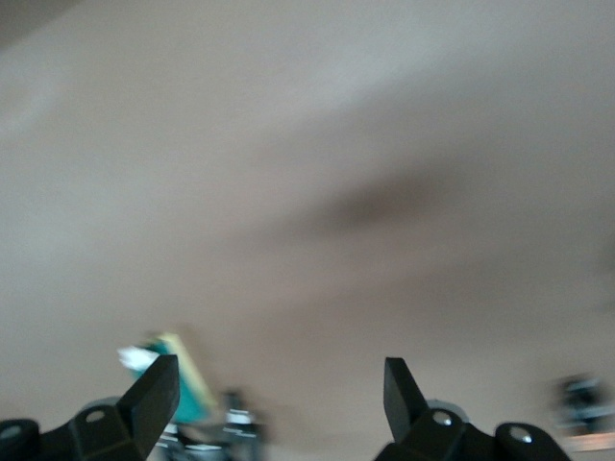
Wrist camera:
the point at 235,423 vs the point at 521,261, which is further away point at 235,423
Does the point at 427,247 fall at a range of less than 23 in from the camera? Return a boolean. True
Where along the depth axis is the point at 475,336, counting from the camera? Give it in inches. 15.5
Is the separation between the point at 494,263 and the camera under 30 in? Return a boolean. True
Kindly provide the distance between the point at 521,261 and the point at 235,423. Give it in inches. 15.6
